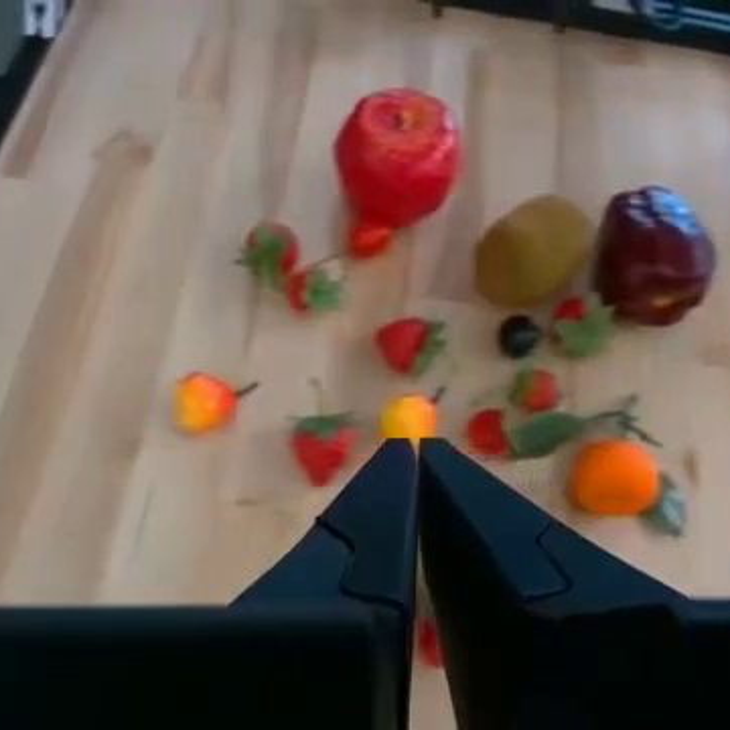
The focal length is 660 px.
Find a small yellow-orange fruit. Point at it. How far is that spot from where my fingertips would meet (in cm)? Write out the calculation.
Where the fingertips would meet: pixel (428, 476), depth ≈ 10.9 cm
Small yellow-orange fruit: pixel (412, 414), depth ≈ 34.2 cm
Forward = object depth - fingertip depth = 34.2 - 10.9 = 23.3 cm
Right of the fingertips ≈ 1.4 cm
Down from the fingertips ≈ 0.8 cm
Total distance = √(forward² + right² + down²) = √(23.3² + 1.4² + 0.8²) = 23.4 cm
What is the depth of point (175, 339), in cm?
37.6
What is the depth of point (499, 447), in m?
0.354
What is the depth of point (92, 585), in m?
0.315
